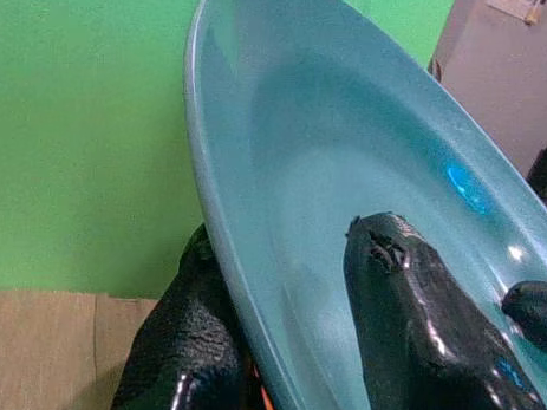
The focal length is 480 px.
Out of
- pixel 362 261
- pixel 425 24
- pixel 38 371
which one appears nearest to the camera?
pixel 362 261

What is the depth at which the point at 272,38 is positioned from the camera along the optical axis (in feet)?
0.468

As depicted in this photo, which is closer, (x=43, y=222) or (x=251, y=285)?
(x=251, y=285)

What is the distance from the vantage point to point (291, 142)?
14.7cm

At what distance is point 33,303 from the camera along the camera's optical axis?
1.333 ft

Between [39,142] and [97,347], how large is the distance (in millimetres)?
170

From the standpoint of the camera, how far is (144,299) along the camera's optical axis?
0.455 metres

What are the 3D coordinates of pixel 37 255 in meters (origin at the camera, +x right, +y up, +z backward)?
(-0.198, -0.043, -0.398)

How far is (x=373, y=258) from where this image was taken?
0.262 feet

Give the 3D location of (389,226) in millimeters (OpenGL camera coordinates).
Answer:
(20, -4, -84)

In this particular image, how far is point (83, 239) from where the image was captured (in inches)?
16.01

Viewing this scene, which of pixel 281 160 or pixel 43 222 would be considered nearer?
pixel 281 160

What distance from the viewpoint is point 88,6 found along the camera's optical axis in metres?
0.334

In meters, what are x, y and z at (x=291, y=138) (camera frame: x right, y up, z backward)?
(0.006, 0.020, -0.148)

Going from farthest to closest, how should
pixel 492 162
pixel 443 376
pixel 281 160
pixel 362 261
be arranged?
1. pixel 492 162
2. pixel 281 160
3. pixel 362 261
4. pixel 443 376

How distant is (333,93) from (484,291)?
0.362 ft

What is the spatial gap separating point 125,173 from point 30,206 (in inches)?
3.12

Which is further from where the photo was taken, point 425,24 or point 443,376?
point 425,24

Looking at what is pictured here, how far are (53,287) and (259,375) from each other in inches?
15.68

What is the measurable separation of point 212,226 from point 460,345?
1.50 inches

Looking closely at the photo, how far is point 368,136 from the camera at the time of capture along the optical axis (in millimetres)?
197

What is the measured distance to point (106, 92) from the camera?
363mm
